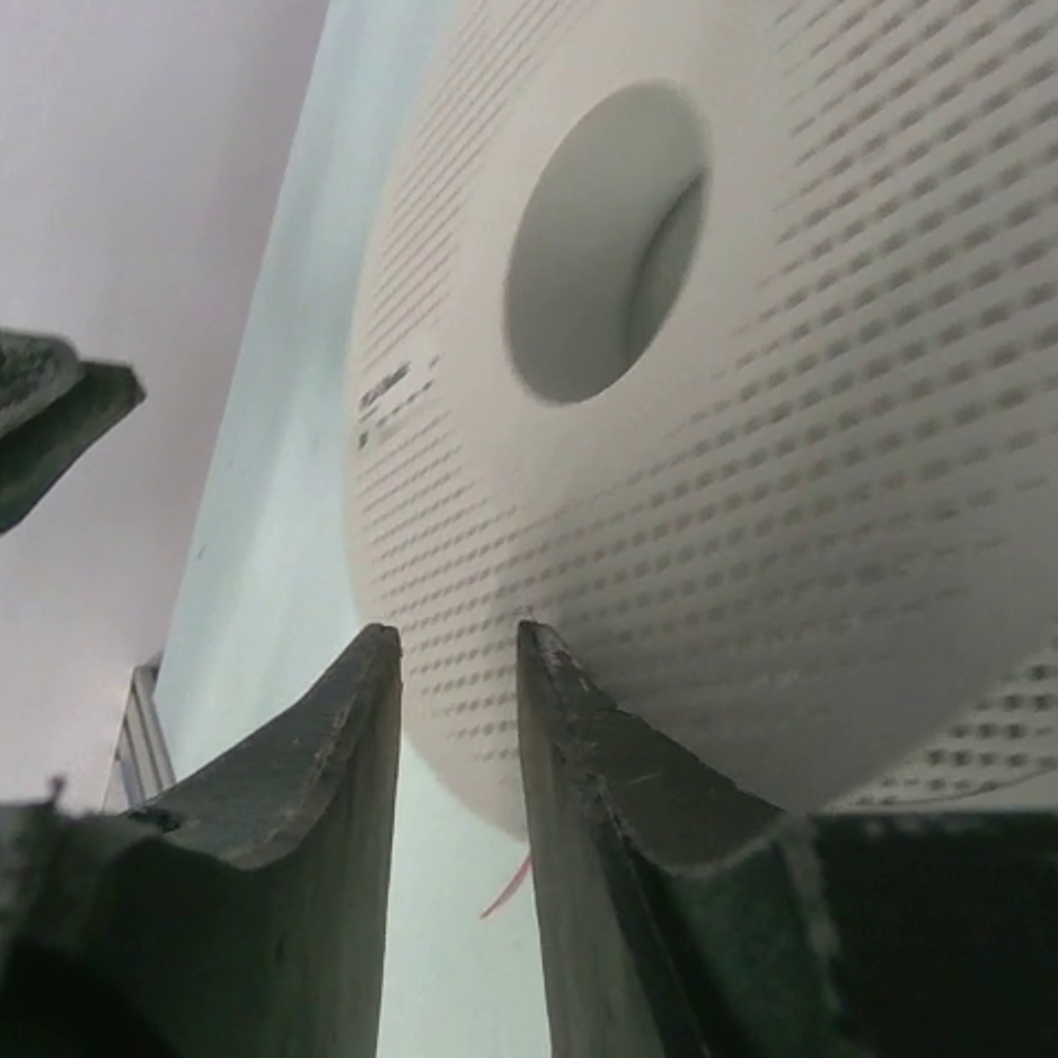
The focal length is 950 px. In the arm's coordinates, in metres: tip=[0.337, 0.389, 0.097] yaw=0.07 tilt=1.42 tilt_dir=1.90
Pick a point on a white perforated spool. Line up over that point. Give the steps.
White perforated spool: at (937, 527)
Spot straight below the gripper: (534, 654)
Gap right in the picture ≈ 0.073 m
Gap up in the picture ≈ -0.003 m
Picture right, in the arm's axes = (cos(yaw), sin(yaw)) = (cos(0.07), sin(0.07)) = (0.998, 0.070)
Picture up, in the arm's axes = (-sin(yaw), cos(yaw)) = (-0.070, 0.998)
Move = gap right × picture right + gap up × picture up = 0.073 × (0.998, 0.070) + (-0.003) × (-0.070, 0.998) = (0.073, 0.002) m
Goal = tip + move = (0.337, 0.389) + (0.073, 0.002) = (0.410, 0.391) m
Distance to move = √(0.073² + 0.002²) = 0.073 m
Lined up to begin with (within 0.02 m)? 0.073 ≥ 0.02, so no
